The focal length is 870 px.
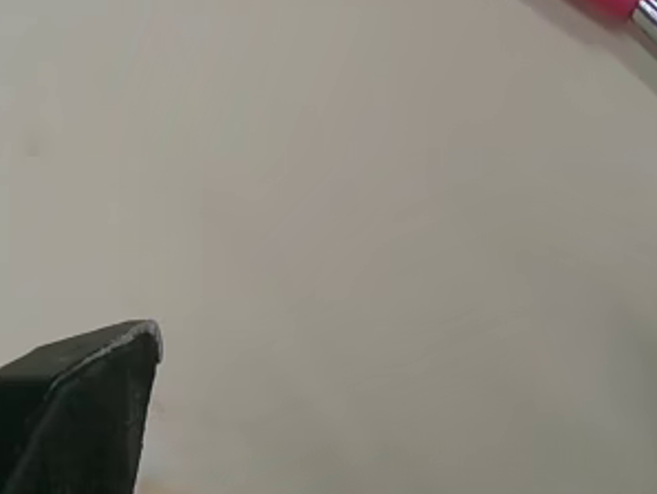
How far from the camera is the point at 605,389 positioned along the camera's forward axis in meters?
0.167

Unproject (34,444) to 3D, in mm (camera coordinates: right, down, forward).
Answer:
(-23, 15, 69)

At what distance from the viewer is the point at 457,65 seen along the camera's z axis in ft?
0.635

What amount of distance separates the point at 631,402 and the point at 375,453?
5.1 cm

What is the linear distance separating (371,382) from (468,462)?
0.079 feet

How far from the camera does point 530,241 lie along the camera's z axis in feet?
0.587

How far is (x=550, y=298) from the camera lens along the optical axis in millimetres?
174

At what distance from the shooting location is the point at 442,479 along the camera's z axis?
16.3 cm

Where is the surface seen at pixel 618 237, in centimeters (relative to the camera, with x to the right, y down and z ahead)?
(6.1, -0.2, 17.9)

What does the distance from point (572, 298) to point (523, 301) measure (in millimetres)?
10

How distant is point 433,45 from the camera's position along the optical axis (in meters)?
0.195

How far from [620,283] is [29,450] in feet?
0.446

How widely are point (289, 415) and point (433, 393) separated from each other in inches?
1.10

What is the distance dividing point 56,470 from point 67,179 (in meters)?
0.125

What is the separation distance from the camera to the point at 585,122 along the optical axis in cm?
18.8

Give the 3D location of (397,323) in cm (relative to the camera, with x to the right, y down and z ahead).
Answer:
(1.4, 1.5, 17.4)

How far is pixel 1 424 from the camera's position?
0.232ft

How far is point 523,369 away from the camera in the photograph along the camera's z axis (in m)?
0.170
